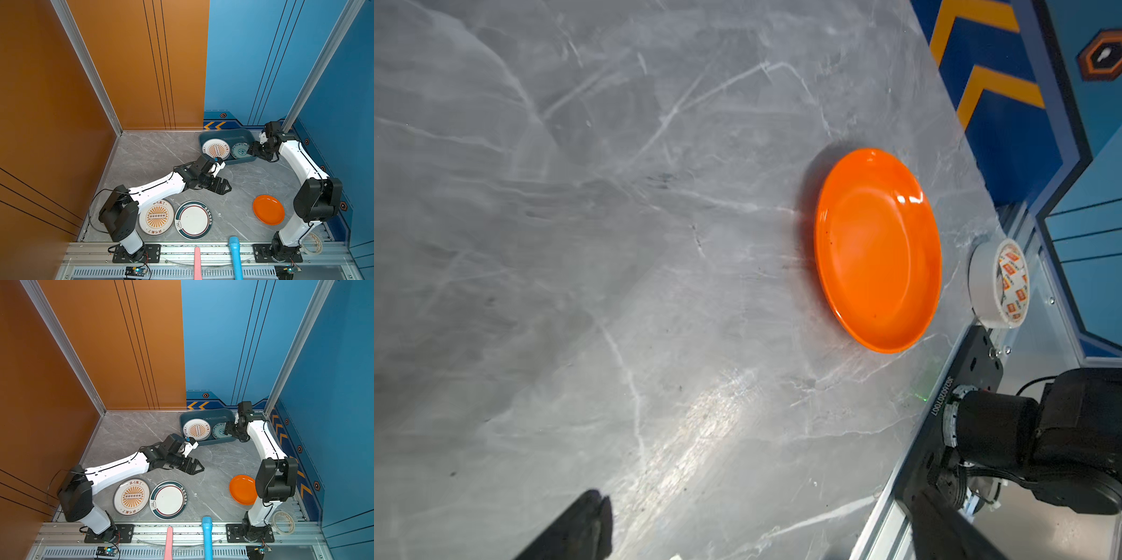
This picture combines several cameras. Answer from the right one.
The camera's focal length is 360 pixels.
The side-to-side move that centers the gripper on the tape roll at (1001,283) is 10in right.
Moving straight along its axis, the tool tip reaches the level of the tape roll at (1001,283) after 11in.
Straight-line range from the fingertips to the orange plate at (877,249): 10in.
